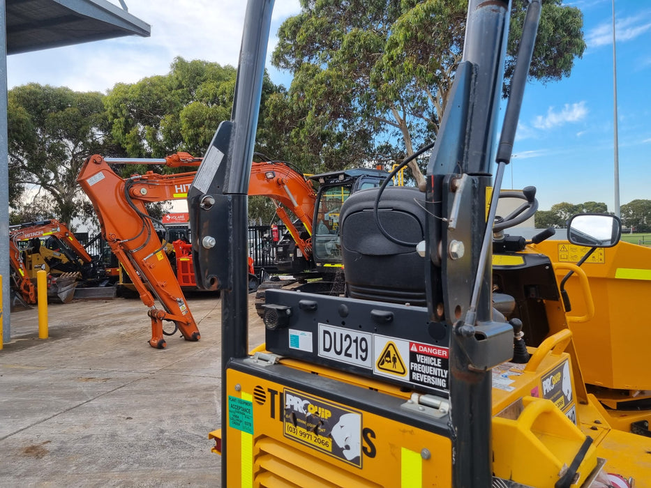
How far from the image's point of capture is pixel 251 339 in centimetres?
778

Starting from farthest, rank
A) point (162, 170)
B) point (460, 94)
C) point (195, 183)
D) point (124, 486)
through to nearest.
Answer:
point (162, 170) → point (124, 486) → point (195, 183) → point (460, 94)

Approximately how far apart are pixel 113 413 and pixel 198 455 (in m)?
1.42

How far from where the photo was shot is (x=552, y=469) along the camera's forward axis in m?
1.31

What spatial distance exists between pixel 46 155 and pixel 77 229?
4605mm

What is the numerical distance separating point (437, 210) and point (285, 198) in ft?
26.3

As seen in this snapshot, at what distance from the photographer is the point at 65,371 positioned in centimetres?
627

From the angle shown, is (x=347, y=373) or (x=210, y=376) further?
(x=210, y=376)

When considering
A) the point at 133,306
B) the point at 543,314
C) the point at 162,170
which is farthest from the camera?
the point at 162,170

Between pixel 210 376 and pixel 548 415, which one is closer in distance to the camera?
pixel 548 415

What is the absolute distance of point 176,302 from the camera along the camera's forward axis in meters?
7.64

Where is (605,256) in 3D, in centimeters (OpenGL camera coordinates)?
(172, -7, -287)

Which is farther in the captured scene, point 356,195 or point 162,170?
point 162,170

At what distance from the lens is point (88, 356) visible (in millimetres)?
7070

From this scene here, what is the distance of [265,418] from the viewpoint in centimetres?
191

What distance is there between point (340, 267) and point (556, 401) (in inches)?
255

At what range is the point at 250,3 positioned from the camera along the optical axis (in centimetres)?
199

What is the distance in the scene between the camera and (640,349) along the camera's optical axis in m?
2.87

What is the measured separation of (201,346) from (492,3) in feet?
23.2

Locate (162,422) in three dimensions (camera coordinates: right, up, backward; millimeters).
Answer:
(-1499, -1644, -4324)

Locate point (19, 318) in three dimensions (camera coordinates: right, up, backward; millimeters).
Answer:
(-7102, -1727, -10898)

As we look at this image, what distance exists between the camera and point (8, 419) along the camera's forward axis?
4520 millimetres

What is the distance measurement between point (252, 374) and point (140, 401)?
3549 millimetres
